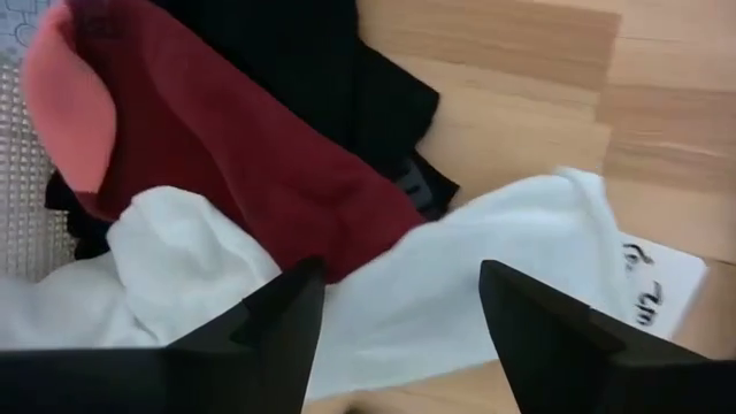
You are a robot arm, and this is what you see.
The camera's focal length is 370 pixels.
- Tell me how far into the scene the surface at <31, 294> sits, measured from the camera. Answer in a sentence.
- Measured from the camera, the surface at <31, 294> is 14.7 cm away.
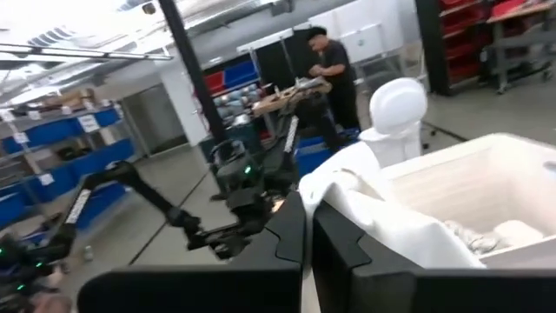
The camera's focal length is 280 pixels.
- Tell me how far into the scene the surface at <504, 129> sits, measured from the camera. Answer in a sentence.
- Measured from the camera, the surface at <504, 129> is 278.2 cm away.
